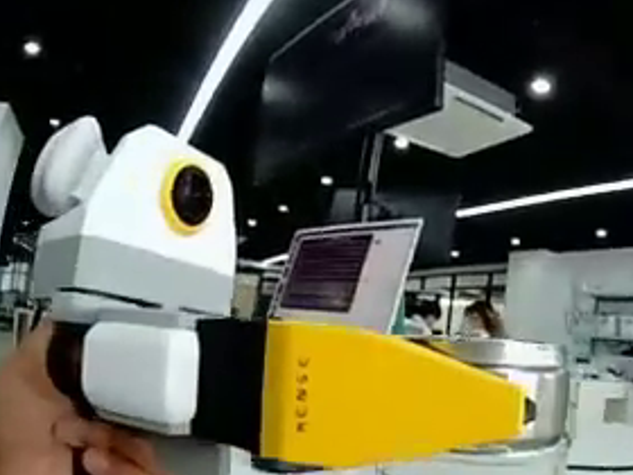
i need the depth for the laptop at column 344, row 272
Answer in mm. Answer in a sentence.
In camera coordinates, the laptop at column 344, row 272 has a depth of 872 mm.
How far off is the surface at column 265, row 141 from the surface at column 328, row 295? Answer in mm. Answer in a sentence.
In the real scene, the surface at column 328, row 295 and the surface at column 265, row 141 are separated by 440 mm, point to point.
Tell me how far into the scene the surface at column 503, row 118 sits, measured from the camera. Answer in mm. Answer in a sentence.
The depth of the surface at column 503, row 118 is 3060 mm.
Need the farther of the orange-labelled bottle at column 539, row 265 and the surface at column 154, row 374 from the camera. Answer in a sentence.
This image doesn't seem to have an orange-labelled bottle in it.
